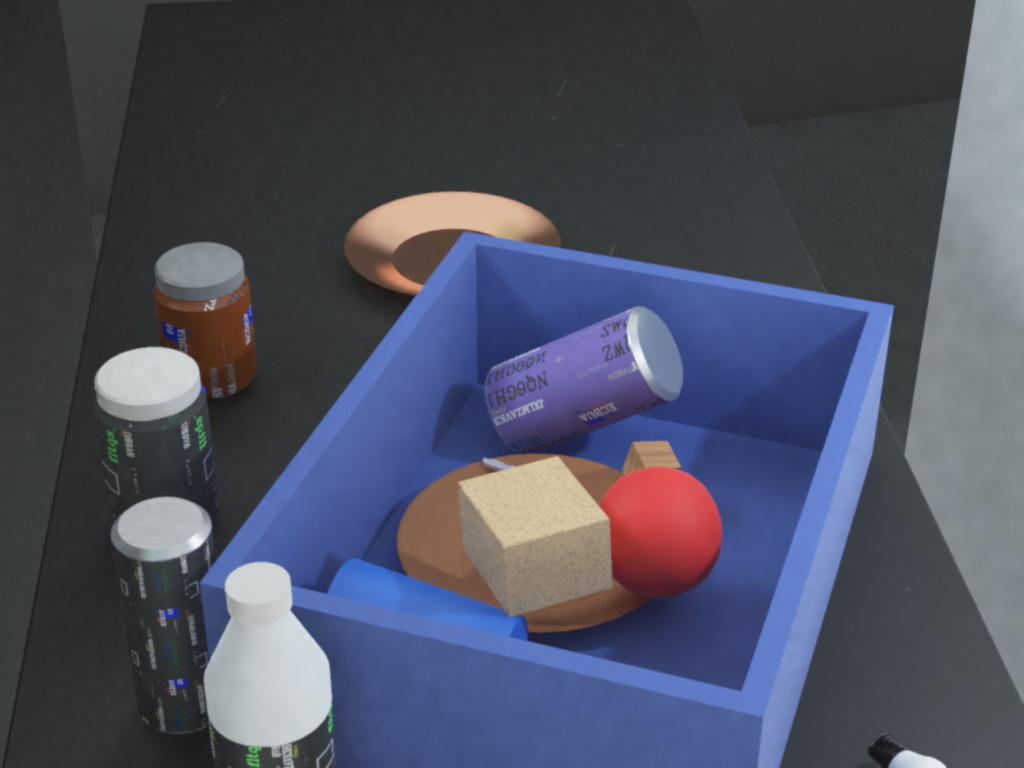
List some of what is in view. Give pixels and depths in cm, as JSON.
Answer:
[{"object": "can", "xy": [165, 608], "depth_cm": 94.4}, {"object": "bottle", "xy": [268, 680], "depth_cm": 82.6}]

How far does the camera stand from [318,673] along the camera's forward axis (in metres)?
0.84

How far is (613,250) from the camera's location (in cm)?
146.0

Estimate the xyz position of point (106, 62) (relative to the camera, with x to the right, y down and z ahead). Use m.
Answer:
(-0.753, -0.597, 3.283)

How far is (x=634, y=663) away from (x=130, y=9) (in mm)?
2479

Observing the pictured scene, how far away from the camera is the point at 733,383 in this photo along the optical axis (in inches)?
47.90

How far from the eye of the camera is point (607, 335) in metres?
1.15

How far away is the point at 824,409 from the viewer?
120.4 cm

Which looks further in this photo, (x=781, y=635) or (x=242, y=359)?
(x=242, y=359)

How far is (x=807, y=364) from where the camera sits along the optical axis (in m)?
1.19

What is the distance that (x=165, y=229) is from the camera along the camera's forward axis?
1488 millimetres

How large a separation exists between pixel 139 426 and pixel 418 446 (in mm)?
196

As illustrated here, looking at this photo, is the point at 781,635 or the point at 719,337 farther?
the point at 719,337

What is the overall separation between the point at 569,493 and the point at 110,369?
1.008 feet

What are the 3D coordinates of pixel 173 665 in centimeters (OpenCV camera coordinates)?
(-18.5, 15.4, 96.7)

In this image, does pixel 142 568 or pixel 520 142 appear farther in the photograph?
pixel 520 142

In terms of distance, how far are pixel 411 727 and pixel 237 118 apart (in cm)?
87.7

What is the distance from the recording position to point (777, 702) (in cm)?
90.0
